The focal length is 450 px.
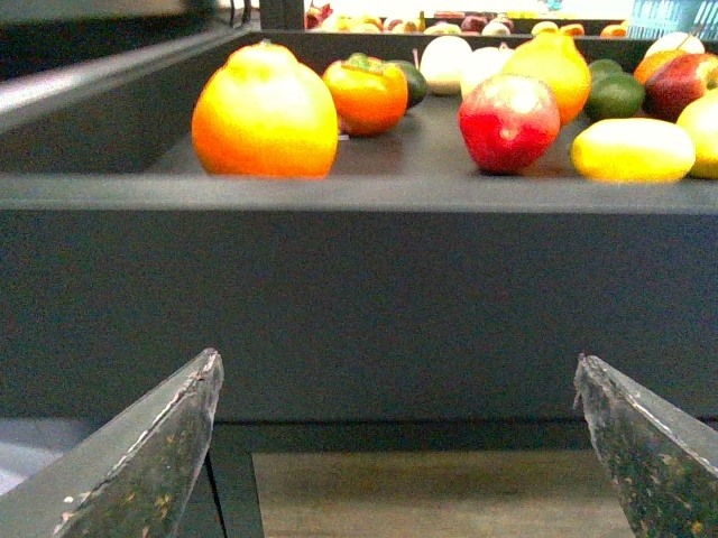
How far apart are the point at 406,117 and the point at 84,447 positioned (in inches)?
21.45

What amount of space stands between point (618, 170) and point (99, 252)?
13.59 inches

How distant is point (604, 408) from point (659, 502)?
18mm

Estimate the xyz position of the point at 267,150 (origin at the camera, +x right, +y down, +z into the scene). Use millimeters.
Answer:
(-52, -71, 255)

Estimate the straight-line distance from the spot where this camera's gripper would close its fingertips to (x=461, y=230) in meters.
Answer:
0.09

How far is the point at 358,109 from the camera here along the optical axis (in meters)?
0.46

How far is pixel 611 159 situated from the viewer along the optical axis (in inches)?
13.22

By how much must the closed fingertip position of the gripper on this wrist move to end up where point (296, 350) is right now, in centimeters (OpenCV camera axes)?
(-3.6, 1.2, 9.5)

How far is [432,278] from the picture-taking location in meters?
0.18

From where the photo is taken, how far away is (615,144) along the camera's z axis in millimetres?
335

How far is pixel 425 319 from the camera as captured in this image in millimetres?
190

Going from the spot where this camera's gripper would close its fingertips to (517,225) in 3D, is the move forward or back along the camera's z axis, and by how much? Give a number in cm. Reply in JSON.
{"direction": "forward", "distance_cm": 6.8}

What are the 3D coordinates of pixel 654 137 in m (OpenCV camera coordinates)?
(0.218, -0.101, 0.326)

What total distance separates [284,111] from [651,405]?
0.23 m

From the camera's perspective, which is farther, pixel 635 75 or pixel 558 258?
pixel 635 75

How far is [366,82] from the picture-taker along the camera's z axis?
0.45 metres

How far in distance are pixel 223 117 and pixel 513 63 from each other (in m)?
0.34

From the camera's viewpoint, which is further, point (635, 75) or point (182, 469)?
point (635, 75)

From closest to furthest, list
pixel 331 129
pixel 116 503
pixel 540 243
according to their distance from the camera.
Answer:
pixel 116 503
pixel 540 243
pixel 331 129

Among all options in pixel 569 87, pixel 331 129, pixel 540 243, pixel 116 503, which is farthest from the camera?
pixel 569 87

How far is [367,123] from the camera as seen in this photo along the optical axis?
46.7 centimetres

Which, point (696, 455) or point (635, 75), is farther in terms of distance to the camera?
point (635, 75)

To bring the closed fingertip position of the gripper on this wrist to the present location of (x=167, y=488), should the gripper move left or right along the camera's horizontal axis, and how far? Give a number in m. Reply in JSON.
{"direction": "left", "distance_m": 0.042}

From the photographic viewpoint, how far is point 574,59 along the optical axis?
0.46m

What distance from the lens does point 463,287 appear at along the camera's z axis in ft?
0.60

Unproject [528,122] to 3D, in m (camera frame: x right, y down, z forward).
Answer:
(0.133, -0.118, 0.346)
